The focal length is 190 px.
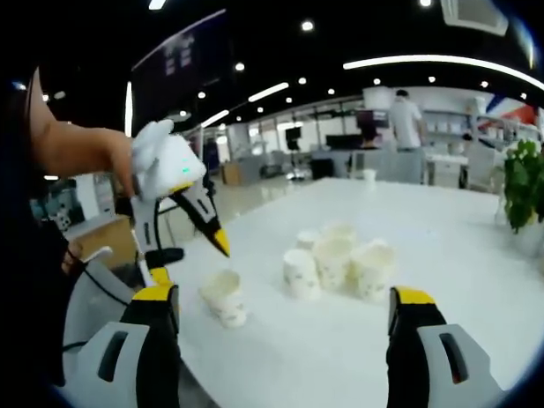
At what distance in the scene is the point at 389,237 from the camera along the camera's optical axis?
436mm

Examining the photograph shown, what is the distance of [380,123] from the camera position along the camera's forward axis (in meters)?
2.481

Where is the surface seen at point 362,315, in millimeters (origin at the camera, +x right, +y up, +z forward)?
(145, -182, 237)

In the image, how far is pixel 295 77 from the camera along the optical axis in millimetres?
3913

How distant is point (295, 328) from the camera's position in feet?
0.806

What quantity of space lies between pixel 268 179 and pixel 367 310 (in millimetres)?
5693

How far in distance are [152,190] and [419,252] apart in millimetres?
521

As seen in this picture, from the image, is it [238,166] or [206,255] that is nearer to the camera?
[206,255]

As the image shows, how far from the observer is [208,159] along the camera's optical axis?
590.9 cm

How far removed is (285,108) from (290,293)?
20.152ft

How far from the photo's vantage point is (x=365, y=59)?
236.1cm

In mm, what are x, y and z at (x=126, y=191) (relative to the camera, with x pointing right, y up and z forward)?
(-176, 15, 174)

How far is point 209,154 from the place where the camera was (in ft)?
19.318

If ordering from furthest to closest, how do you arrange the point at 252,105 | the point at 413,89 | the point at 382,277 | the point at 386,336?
the point at 252,105 > the point at 413,89 > the point at 382,277 > the point at 386,336

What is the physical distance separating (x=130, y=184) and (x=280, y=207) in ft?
2.239

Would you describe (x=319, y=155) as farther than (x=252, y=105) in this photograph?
No

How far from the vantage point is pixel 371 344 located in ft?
0.593

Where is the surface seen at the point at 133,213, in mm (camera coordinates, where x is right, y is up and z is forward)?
(-163, -11, 175)

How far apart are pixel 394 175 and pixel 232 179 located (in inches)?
194.99

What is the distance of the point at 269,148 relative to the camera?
593.4 centimetres

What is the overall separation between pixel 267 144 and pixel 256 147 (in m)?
0.383

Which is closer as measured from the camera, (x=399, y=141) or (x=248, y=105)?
(x=399, y=141)

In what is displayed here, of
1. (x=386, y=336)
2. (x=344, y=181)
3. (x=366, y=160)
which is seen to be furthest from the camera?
(x=366, y=160)
